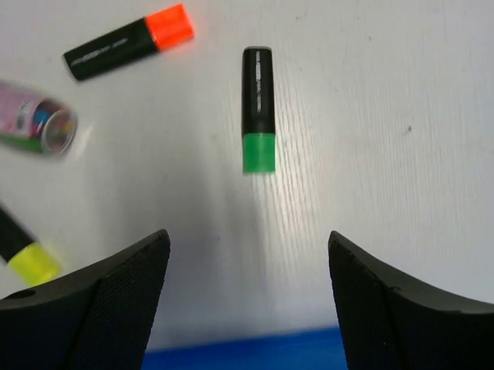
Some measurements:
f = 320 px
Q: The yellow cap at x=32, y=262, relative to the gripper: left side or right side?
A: left
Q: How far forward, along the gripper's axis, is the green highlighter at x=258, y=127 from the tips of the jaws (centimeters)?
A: roughly 13.4 centimeters
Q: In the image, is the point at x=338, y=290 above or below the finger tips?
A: below
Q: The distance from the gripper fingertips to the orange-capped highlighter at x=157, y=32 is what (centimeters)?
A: roughly 19.7 centimeters
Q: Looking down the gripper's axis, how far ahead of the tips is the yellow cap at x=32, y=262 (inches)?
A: roughly 1.7 inches
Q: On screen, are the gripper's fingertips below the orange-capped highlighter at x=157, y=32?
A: yes
